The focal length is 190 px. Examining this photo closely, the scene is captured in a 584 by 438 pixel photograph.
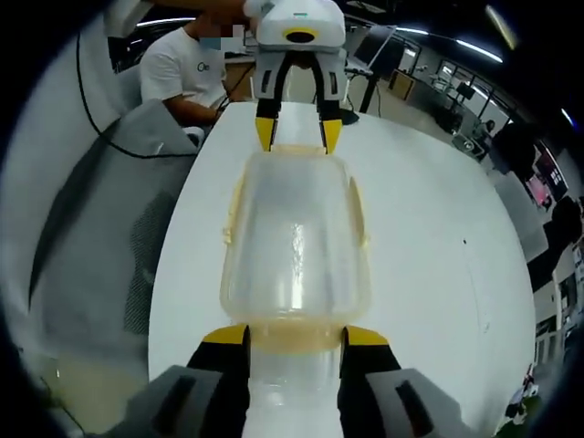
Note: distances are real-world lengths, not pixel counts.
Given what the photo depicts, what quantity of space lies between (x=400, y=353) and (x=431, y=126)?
4.128 metres

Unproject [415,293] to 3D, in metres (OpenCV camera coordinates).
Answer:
(0.192, 0.095, 0.246)

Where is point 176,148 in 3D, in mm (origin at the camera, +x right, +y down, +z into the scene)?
(-238, -174, 315)

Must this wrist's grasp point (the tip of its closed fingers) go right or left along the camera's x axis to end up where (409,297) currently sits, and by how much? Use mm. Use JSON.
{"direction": "right", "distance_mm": 166}

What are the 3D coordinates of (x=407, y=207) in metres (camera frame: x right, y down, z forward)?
(0.229, -0.050, 0.334)

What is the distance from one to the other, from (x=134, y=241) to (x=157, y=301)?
110mm

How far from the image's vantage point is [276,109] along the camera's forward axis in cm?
17.5

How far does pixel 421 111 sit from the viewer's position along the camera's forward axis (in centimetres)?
299.7

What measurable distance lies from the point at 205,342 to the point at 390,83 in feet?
17.740

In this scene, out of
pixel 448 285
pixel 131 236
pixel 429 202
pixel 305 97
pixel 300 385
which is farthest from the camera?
pixel 305 97

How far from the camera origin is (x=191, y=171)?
0.322 meters

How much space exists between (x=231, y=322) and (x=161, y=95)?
31.69 inches

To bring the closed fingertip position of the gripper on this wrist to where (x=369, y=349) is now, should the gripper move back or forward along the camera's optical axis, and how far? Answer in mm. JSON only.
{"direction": "back", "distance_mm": 54}

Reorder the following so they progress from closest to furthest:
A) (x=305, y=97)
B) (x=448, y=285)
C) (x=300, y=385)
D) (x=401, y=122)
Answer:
1. (x=300, y=385)
2. (x=448, y=285)
3. (x=305, y=97)
4. (x=401, y=122)

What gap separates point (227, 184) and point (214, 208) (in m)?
0.053

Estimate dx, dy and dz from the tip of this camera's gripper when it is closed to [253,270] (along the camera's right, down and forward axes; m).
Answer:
(-0.048, -0.021, 0.044)

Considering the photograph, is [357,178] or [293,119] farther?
[293,119]

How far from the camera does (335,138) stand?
0.188 metres

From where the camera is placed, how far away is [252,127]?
0.413 meters

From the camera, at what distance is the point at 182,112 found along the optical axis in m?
0.576

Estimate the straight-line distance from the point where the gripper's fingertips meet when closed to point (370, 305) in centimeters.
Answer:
14.8

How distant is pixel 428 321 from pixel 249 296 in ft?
0.892

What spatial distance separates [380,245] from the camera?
0.283 meters

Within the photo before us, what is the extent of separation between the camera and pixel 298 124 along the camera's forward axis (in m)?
0.438

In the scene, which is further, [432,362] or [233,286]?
[432,362]

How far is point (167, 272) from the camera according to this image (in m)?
0.224

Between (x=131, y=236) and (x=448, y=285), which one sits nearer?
(x=131, y=236)
